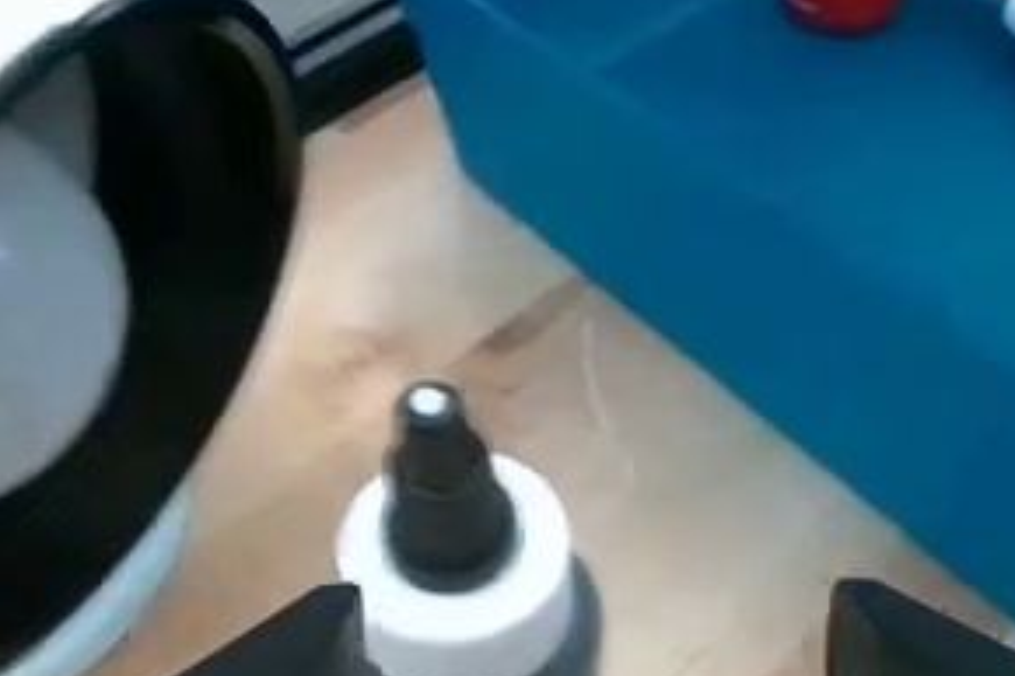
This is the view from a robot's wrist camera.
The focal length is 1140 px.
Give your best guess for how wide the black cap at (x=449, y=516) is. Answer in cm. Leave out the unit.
1.1

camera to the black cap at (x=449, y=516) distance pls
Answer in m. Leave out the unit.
0.114

